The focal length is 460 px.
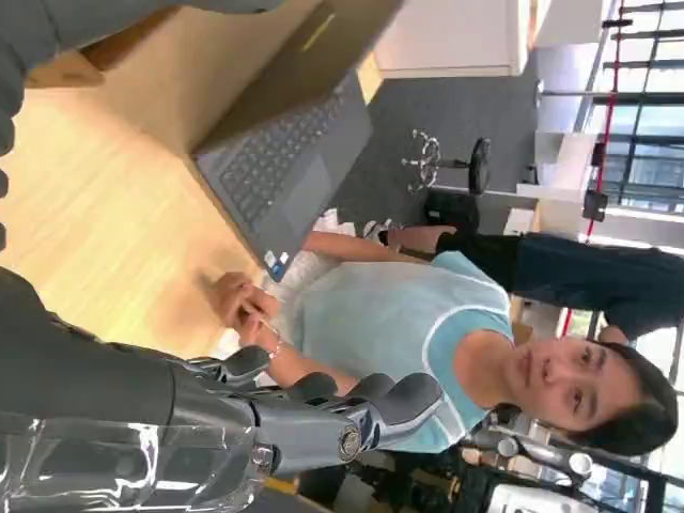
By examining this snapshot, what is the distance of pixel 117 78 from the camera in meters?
0.428

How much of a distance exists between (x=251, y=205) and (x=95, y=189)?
219 mm

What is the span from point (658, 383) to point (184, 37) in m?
0.821

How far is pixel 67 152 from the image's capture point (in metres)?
0.403

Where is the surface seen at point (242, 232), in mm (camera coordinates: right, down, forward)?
(-135, -32, 619)

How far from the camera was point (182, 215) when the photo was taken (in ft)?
1.755

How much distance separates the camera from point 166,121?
0.486 metres

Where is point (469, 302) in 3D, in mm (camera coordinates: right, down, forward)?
(251, 92, 926)

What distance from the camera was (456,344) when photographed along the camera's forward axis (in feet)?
2.873

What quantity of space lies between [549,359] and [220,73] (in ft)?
2.164

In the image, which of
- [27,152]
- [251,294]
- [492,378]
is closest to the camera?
[27,152]

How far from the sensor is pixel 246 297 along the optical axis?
58.3 cm

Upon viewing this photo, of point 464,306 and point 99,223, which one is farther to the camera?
point 464,306

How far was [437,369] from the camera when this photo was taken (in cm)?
86.4

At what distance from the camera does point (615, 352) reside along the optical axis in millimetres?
762

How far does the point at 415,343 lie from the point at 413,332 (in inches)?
0.85

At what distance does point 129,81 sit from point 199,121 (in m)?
0.096

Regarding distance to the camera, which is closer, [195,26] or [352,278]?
[195,26]

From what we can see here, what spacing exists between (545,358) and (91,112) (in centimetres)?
73.5

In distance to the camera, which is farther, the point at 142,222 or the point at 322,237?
the point at 322,237

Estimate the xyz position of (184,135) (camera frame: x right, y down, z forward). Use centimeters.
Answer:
(-17.7, -13.6, 51.1)

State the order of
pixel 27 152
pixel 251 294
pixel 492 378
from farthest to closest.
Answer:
pixel 492 378, pixel 251 294, pixel 27 152

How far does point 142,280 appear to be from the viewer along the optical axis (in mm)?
506
